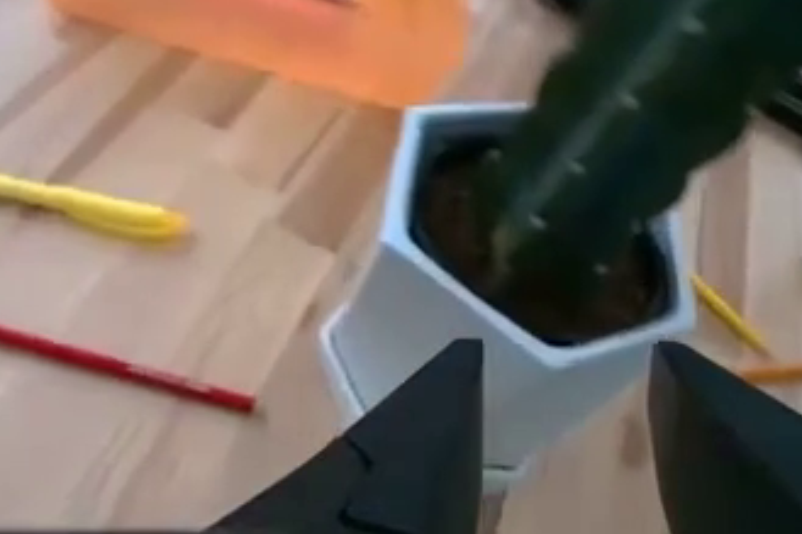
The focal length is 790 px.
> The red pencil @ [76, 357] within 20 centimetres of the fingers' ends? Write 1 for yes and 0 for no.
0
> In the direction the gripper is pointing, how far off is the yellow pen @ [130, 220]?
27.7 centimetres more.
> How far should the hand move laterally to line up with the yellow pen @ [130, 220]?
Estimate: 20.0 centimetres to the left.
